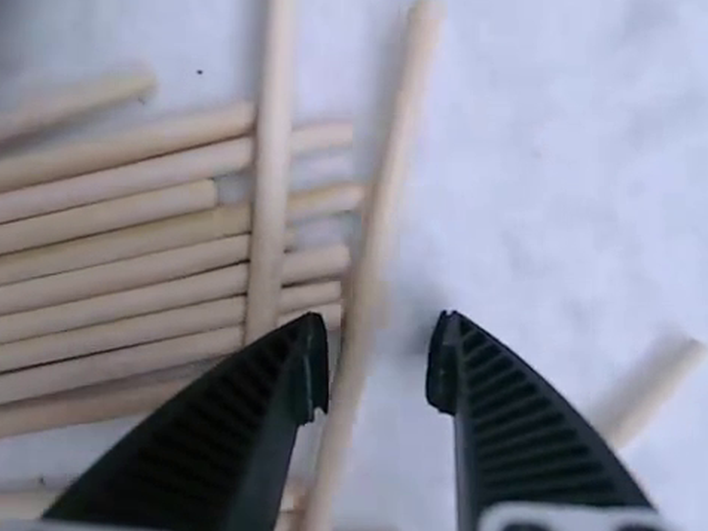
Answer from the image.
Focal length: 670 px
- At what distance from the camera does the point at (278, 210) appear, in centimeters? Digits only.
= 12.0
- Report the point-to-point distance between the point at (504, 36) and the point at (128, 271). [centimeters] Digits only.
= 7.7
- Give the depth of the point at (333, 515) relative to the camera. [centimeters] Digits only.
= 14.2
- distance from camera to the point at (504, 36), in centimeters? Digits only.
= 10.9
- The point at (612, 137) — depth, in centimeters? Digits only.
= 11.3
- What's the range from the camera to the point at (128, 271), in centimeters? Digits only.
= 12.1
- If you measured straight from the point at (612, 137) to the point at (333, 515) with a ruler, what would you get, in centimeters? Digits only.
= 9.1
